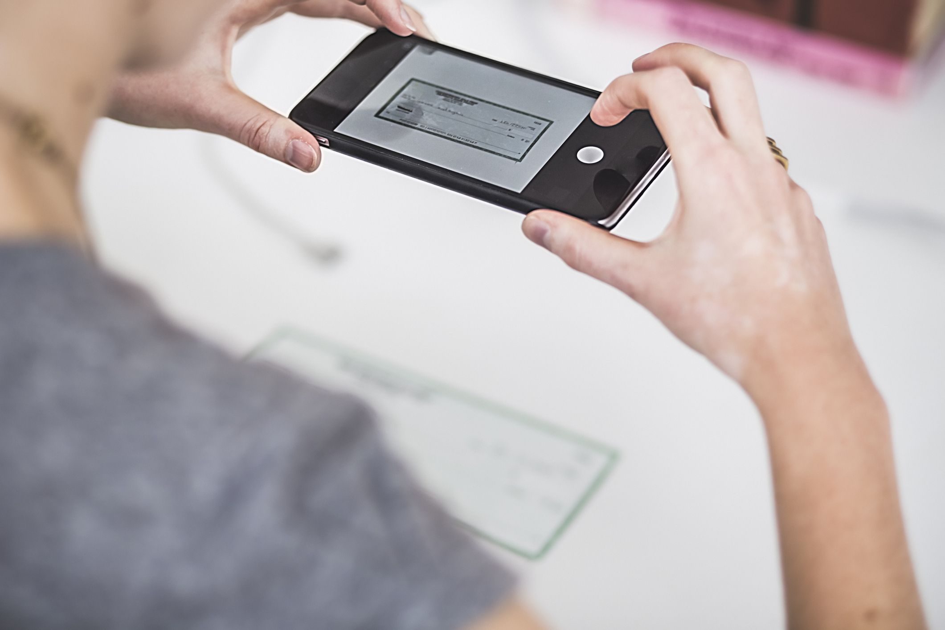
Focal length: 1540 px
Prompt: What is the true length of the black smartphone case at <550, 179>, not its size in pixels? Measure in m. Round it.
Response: 0.12 meters

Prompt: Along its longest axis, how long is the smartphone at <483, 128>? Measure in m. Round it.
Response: 0.13 meters

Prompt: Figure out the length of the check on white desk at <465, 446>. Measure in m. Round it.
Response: 0.15 meters

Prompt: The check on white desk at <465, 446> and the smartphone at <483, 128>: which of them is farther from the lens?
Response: the check on white desk

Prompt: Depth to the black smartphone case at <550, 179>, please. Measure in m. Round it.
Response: 0.54 meters

